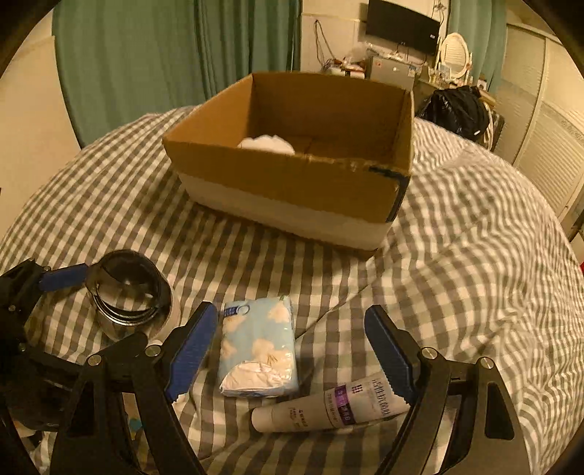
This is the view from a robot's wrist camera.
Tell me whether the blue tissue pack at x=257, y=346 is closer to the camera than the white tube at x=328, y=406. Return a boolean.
false
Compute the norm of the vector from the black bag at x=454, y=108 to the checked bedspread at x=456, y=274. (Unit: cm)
128.8 centimeters
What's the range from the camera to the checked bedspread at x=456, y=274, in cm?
14.0 centimeters
